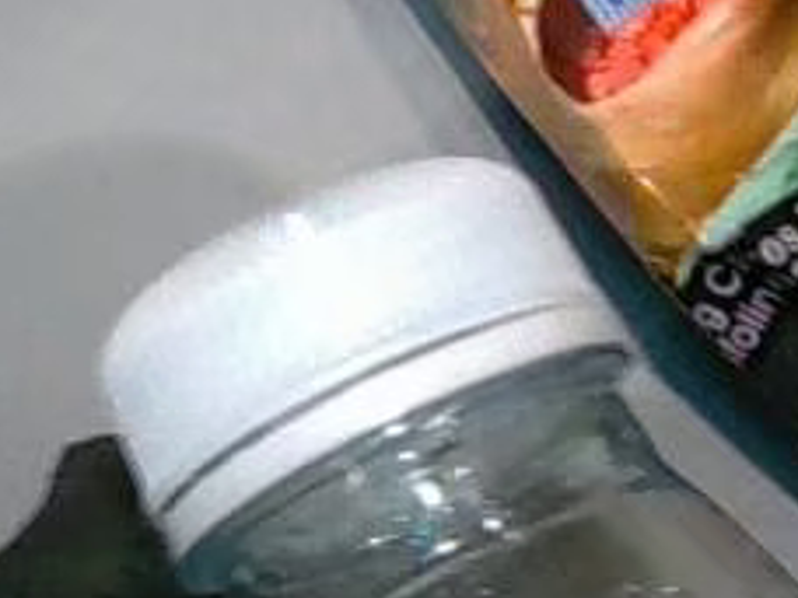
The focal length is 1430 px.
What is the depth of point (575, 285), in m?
0.090
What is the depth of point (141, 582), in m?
0.080
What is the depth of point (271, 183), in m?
0.110
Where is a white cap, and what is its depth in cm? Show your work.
Position in the image: (414, 285)
Edge pixels: (119, 433), (553, 231)
Span in pixels = √((553 − 119)² + (433 − 231)²) = 479 px
Actual span ≈ 2.9 cm
Distance from the camera = focal length × actual span / span in pixels = 1430 × 2.9 / 479 = 8.7 cm
